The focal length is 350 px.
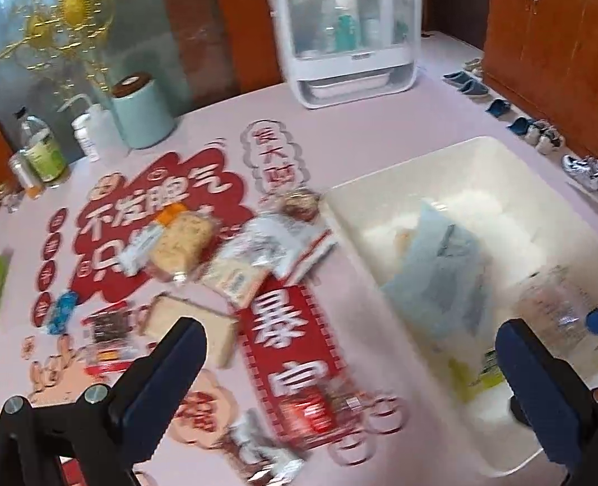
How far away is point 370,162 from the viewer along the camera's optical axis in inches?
19.82

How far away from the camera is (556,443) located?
5.6 centimetres

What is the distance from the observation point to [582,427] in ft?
0.16

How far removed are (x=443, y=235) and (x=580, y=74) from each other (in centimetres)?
171.3

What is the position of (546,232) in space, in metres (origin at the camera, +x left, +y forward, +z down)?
(-0.290, 0.332, -0.009)

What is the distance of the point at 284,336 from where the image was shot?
0.36 m

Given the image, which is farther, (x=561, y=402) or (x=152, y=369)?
(x=152, y=369)

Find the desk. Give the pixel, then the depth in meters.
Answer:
[406,124], 0.549 meters

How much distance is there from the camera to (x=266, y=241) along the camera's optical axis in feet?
1.23

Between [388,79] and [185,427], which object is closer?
[185,427]

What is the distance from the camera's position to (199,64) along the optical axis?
66.9cm

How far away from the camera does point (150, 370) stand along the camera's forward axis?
0.279ft

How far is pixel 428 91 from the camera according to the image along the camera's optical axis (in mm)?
611

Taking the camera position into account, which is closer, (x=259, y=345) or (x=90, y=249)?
(x=259, y=345)

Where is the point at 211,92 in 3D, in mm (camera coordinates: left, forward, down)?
(213, 729, -343)

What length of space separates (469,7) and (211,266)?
3088 mm

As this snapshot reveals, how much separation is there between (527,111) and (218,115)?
1.90 meters

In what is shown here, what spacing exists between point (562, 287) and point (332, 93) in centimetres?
50.2
